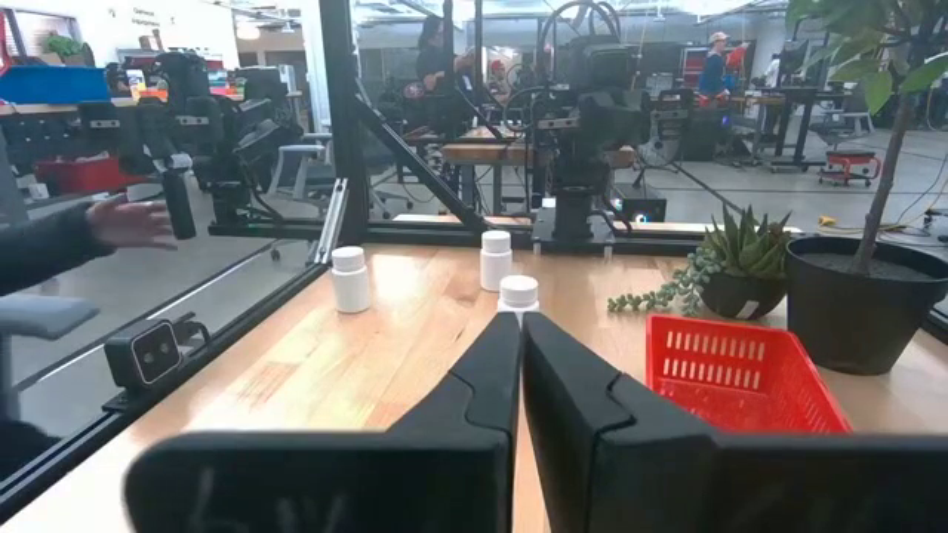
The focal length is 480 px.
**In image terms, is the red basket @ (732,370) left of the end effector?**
No

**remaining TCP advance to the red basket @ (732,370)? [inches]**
Approx. 9.7 in.

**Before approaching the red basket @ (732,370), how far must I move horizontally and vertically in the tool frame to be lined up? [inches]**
Move the gripper 8.1 in right and 6.6 in down.

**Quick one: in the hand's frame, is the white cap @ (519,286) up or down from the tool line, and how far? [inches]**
In the end effector's frame, the vertical correction needed to align with the white cap @ (519,286) is 4.7 in down.

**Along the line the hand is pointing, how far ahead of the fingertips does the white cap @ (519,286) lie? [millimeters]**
It's 318 mm.

